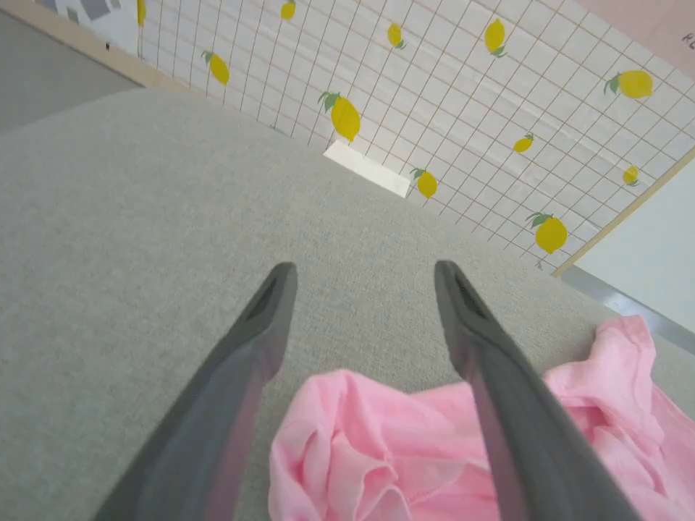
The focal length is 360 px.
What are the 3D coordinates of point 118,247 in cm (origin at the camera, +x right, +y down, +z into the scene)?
(-14.2, -0.9, 21.7)

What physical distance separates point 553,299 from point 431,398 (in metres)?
0.233

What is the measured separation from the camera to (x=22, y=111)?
29.43 inches

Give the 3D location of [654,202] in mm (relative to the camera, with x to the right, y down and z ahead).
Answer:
(819, -156, 907)

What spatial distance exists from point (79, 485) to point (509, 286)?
34.2 cm

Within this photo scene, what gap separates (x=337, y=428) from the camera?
6.72 inches

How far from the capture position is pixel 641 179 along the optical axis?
72.7 cm

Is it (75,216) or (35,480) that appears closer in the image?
(35,480)

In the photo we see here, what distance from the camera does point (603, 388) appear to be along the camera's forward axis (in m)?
0.246

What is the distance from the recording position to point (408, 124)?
79.8 cm

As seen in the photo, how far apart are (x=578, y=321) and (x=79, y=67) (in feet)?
4.107

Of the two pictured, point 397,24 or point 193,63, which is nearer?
point 397,24

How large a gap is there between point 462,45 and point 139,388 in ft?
2.538

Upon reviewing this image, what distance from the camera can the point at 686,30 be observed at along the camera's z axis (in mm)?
562

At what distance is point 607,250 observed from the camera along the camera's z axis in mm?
1035

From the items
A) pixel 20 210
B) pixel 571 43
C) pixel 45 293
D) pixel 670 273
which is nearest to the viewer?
pixel 45 293

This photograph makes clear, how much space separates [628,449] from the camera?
22.1cm

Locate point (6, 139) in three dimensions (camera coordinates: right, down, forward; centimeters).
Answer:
(-25.5, -9.0, 25.2)

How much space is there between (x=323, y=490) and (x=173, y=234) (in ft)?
0.587

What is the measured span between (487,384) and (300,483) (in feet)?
0.389

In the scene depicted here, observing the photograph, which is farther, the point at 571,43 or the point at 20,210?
the point at 571,43

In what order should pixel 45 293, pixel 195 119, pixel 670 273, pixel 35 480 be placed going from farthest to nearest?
pixel 670 273, pixel 195 119, pixel 45 293, pixel 35 480

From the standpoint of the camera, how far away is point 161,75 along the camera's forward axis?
0.900m
